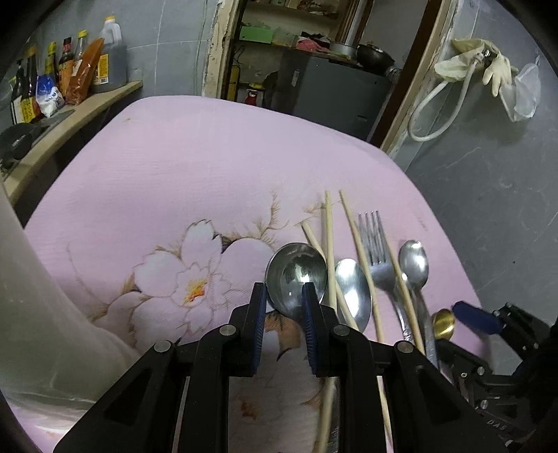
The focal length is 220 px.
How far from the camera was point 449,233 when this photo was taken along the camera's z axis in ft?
1.930

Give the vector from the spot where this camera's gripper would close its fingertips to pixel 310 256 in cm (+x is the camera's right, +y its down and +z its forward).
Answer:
(1.9, -2.2, 0.1)

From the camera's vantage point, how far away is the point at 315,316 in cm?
8.8

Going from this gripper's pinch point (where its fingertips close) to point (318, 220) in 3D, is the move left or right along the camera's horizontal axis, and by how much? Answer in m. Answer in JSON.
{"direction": "right", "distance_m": 0.032}

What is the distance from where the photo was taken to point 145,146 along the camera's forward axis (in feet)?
0.591

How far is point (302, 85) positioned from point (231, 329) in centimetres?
104.7

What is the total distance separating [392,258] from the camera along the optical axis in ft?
0.536

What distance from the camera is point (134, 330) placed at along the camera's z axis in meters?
0.090

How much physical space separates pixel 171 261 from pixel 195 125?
0.594 ft

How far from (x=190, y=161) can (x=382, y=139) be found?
862mm

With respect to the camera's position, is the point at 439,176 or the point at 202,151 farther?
the point at 439,176

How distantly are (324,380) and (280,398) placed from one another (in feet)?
0.093

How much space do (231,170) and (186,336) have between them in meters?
0.143

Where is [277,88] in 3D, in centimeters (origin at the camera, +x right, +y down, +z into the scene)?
(-1.6, -94.3, 114.0)

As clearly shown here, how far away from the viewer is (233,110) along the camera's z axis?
0.269 meters

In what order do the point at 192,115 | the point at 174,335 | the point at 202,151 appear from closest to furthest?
the point at 174,335 < the point at 202,151 < the point at 192,115

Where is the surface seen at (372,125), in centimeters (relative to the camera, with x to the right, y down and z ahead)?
(52.8, -62.9, 103.4)

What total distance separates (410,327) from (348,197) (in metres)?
0.134

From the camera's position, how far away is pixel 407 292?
14.3cm

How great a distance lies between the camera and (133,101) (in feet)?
1.510

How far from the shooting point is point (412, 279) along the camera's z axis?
15.4cm

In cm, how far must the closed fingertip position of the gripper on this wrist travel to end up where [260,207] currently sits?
6.8

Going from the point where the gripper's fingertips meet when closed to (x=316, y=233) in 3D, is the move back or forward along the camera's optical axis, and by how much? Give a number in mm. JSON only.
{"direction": "forward", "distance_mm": 33}

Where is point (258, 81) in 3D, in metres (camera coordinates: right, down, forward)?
(-0.177, -1.235, 1.393)

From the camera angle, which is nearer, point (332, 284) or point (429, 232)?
point (332, 284)

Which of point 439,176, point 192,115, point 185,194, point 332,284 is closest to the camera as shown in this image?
point 332,284
